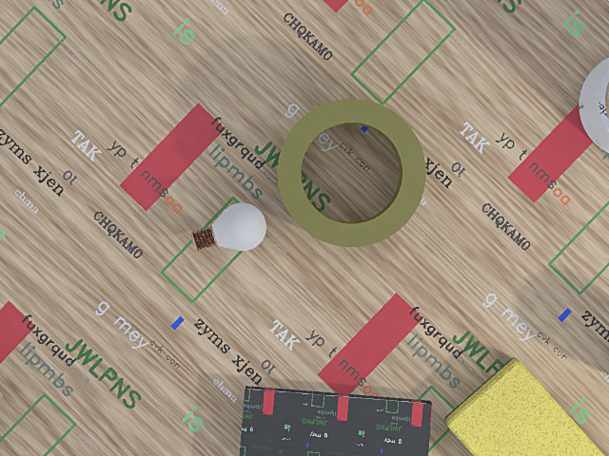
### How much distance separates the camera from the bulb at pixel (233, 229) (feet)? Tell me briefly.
Somewhere near 4.6 ft.

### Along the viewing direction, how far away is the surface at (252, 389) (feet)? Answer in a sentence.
Its depth is about 4.7 ft.

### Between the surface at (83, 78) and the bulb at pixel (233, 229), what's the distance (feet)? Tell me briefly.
Estimated: 0.6 ft.

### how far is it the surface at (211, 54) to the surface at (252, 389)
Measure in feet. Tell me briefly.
Looks like 0.9 ft.

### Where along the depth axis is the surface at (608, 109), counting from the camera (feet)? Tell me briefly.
About 4.3 ft from the camera.

